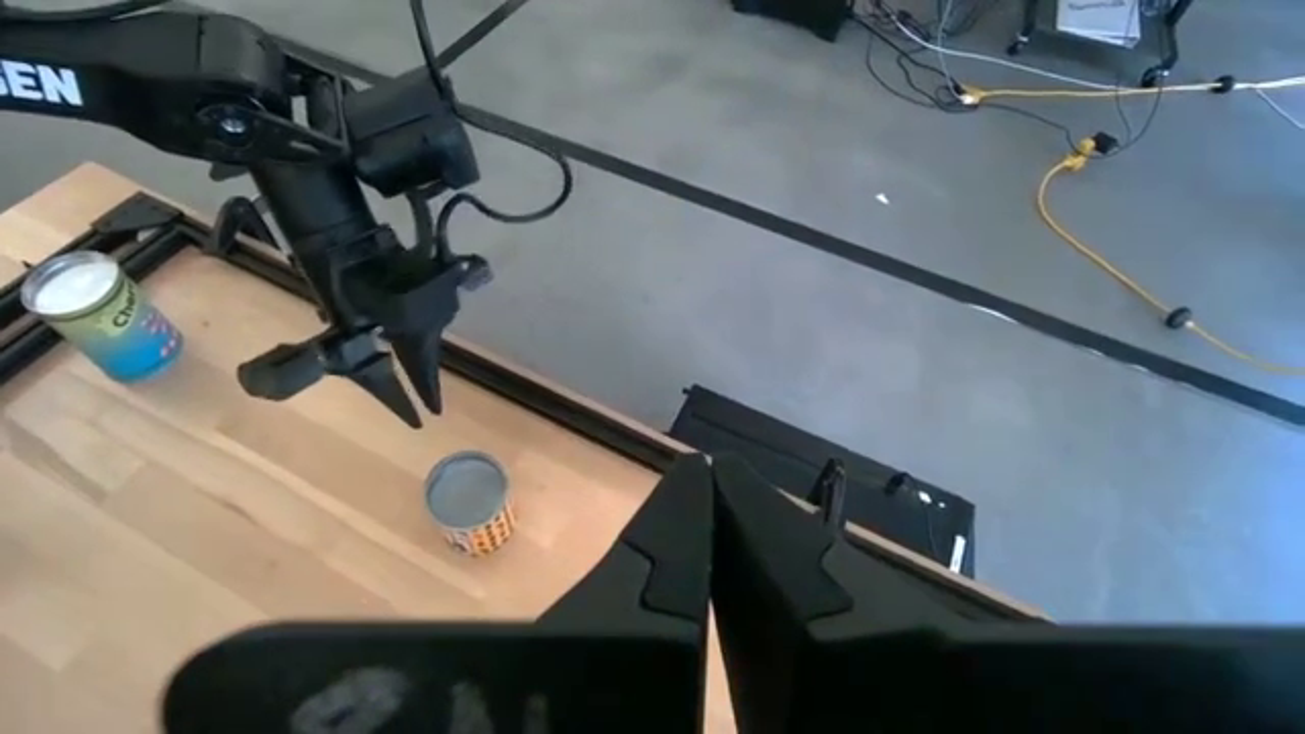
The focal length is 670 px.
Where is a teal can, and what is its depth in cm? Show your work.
Location: (84, 296)
Edges: (77, 347), (131, 281)
Span in pixels = √((131 - 77)² + (347 - 281)²) = 85 px
True span ≈ 7.1 cm
Distance from the camera = focal length × true span / span in pixels = 670 × 7.1 / 85 = 56.0 cm
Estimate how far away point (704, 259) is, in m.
1.90
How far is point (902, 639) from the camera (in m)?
0.05
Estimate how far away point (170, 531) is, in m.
0.52
